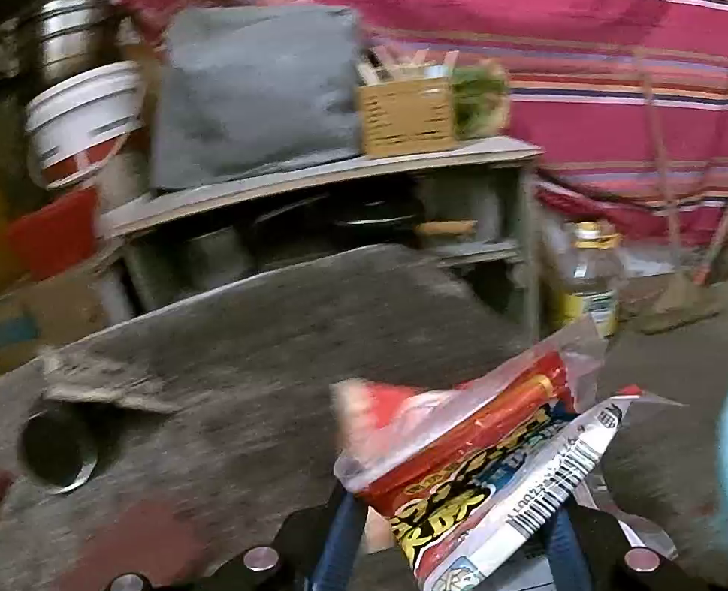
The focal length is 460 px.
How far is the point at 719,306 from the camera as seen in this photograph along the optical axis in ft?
3.734

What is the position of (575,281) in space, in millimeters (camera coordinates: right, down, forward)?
(497, -42, 1027)

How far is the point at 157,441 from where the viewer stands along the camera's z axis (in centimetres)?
28.2

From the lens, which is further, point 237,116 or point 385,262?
point 237,116

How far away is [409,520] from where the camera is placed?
0.311 ft

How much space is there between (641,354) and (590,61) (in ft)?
2.630

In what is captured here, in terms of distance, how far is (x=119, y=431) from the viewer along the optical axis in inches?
11.87

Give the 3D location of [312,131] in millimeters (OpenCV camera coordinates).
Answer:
(-101, -296, 800)

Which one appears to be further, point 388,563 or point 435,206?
point 435,206

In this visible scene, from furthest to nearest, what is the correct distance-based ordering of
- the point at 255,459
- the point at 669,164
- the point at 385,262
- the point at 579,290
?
the point at 669,164 → the point at 579,290 → the point at 385,262 → the point at 255,459

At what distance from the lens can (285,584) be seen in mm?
70

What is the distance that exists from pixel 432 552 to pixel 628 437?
16.7 cm

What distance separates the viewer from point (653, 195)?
1152 millimetres

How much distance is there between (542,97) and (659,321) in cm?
69.7

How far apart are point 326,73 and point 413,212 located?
1.006 feet

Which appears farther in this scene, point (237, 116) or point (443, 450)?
point (237, 116)

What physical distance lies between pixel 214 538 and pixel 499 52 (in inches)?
45.62

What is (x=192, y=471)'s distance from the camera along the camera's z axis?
0.821 feet

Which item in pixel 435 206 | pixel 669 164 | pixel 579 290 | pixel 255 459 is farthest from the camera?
pixel 669 164

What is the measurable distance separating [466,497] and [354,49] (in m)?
0.821

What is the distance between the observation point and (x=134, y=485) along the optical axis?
247 mm

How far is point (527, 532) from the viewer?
81 millimetres

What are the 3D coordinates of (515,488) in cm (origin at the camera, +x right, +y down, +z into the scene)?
(3.1, 4.0, 8.6)
